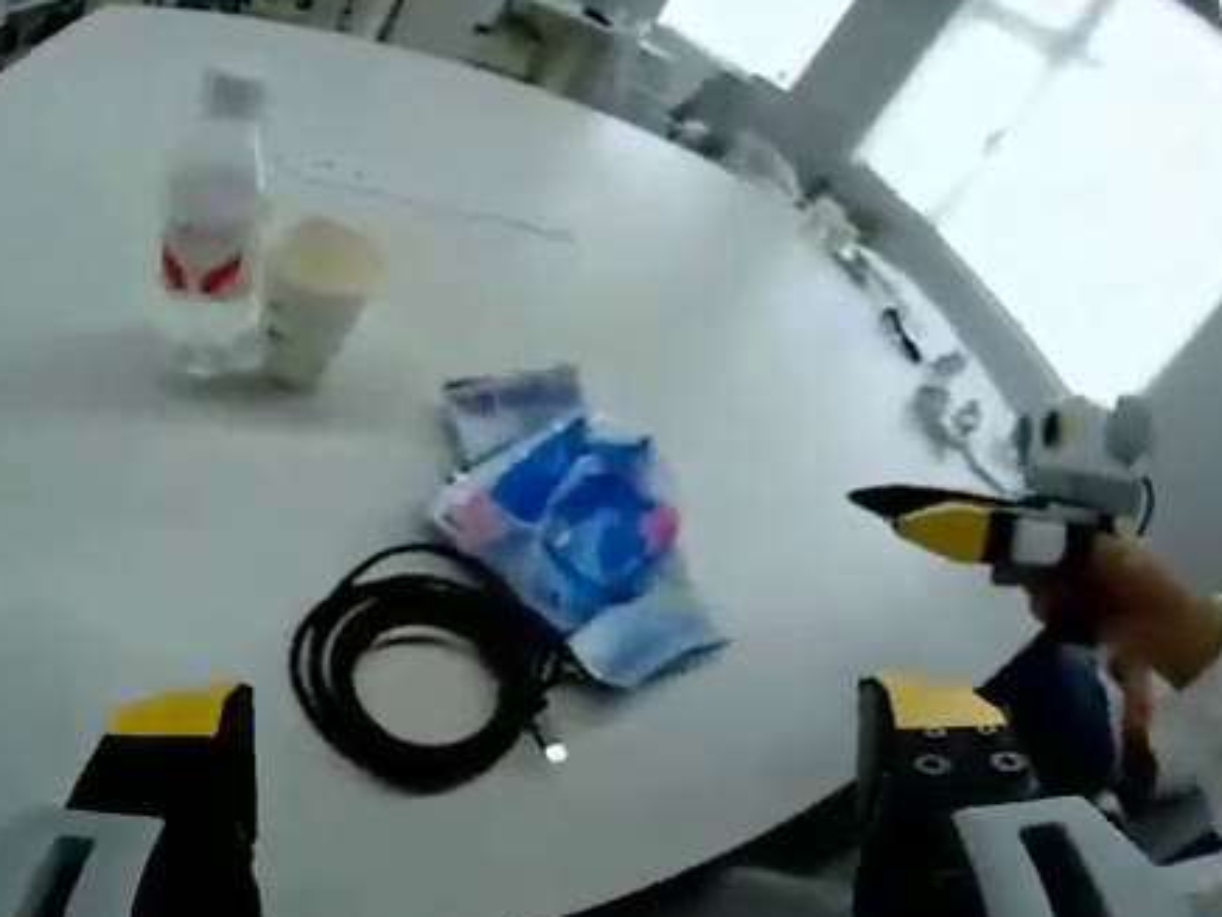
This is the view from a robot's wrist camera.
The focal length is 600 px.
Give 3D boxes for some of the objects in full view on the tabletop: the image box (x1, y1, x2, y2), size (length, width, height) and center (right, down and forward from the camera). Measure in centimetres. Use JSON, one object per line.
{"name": "coiled black cable", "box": [291, 544, 569, 794], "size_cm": [11.5, 11.0, 1.8], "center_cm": [-8.3, 9.6, 25.4]}
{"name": "blue plastic snack bag", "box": [432, 412, 726, 687], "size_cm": [16.7, 13.2, 5.3], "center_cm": [-0.2, 5.2, 33.1]}

